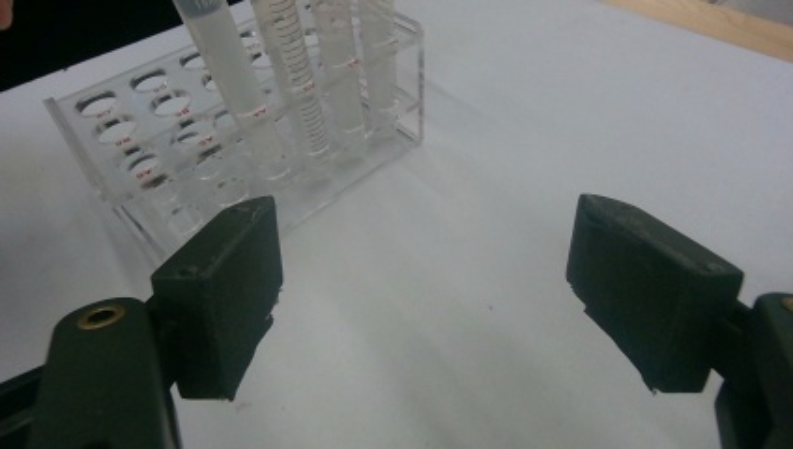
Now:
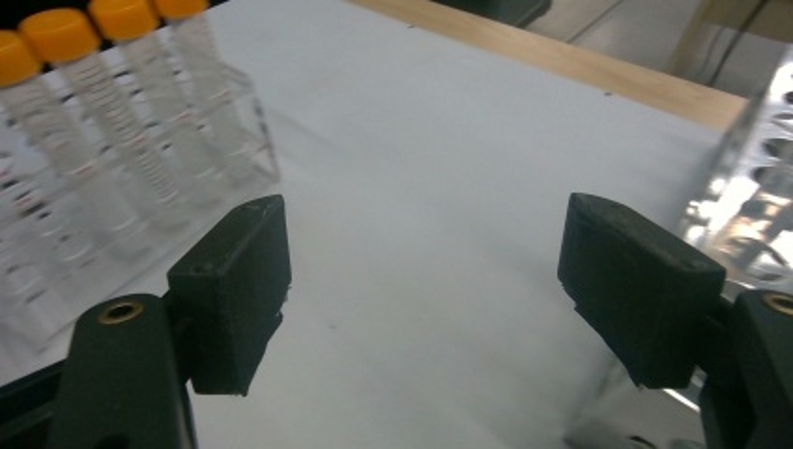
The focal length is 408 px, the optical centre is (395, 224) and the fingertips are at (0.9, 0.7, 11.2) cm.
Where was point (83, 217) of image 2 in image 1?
[242, 166]
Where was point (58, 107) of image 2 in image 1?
[243, 43]
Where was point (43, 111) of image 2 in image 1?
[225, 47]
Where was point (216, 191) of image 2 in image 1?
[359, 150]
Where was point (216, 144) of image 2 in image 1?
[369, 100]
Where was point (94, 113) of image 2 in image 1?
[273, 52]
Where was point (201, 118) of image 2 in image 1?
[365, 69]
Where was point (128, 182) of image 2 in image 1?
[290, 131]
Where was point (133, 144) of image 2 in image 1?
[301, 91]
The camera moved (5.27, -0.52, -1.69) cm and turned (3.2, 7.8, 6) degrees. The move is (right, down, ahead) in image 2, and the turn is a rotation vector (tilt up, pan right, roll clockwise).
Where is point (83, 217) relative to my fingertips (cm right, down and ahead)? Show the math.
Match in image 1: (242, 166)
Lens distortion: small
Without the rotation = (242, 166) rotated by (-3.2, -7.8, -6) degrees = (171, 206)
Shift in x = 171 − 83 = 88 px
Pixels from centre = 171 − 395 = -224 px
Depth = (focal length × move right − pixels from centre × move ahead) / shift = (408 × 5.27 − (-224) × (-1.69)) / 88 = (2150.16 − 378.56) / 88 = 1771.6 / 88 = 20.1 cm
Right of the camera ≈ -15.6 cm
Down from the camera ≈ -0.3 cm
From the fingertips = (right, down, depth) − fingertips = (-15.6, -0.3, 20.1) − (0.9, 0.7, 11.2) = (-16.5, -1.0, 8.9) cm
Would the fingertips close on that exact spot? no
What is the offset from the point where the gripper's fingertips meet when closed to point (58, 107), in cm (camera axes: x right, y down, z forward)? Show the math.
Match in image 1: (243, 43)
Lens distortion: small
Without the rotation = (243, 43) rotated by (-3.2, -7.8, -6) degrees = (162, 79)
Shift in x = 162 − 58 = 104 px
Pixels from centre = 162 − 395 = -233 px
Depth = (focal length × move right − pixels from centre × move ahead) / shift = (408 × 5.27 − (-233) × (-1.69)) / 104 = (2150.16 − 393.77) / 104 = 1756.39 / 104 = 16.9 cm
Right of the camera ≈ -14.1 cm
Down from the camera ≈ -4.9 cm
From the fingertips = (right, down, depth) − fingertips = (-14.1, -4.9, 16.9) − (0.9, 0.7, 11.2) = (-15.0, -5.6, 5.7) cm
Would the fingertips close on that exact spot? no
